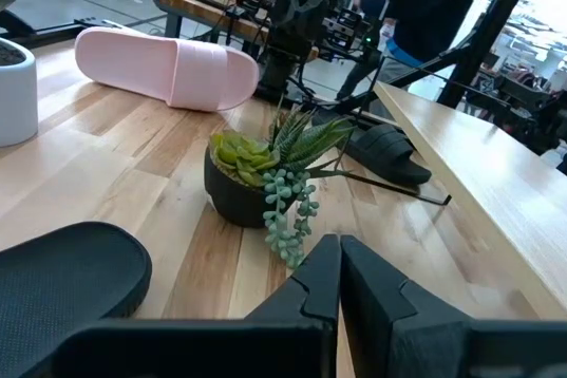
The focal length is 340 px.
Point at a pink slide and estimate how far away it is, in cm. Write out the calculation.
Position in the image: (197, 74)
Opposite edges: (161, 98), (170, 39)
Apparent span = √((170 - 161)² + (98 - 39)²) = 60 px
Physical span ≈ 8.7 cm
Depth = focal length × physical span / apparent span = 340 × 8.7 / 60 = 49.3 cm
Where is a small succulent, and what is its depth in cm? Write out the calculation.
Position in the image: (242, 156)
Opposite edges: (210, 147), (268, 168)
Apparent span = √((268 - 210)² + (168 - 147)²) = 62 px
Physical span ≈ 5.4 cm
Depth = focal length × physical span / apparent span = 340 × 5.4 / 62 = 29.6 cm
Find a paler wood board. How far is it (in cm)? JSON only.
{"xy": [497, 183], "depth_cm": 27.0}
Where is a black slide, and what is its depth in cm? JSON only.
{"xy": [69, 279], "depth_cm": 20.0}
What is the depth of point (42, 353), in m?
0.166
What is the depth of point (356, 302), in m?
0.079
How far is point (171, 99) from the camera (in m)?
0.505
